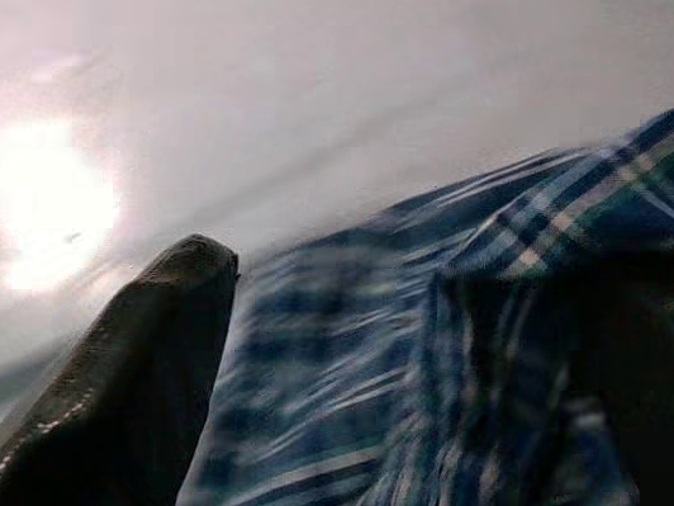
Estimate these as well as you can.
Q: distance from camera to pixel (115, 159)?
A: About 221 mm.
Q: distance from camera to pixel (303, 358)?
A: About 153 mm.
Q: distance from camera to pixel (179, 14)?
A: About 297 mm.
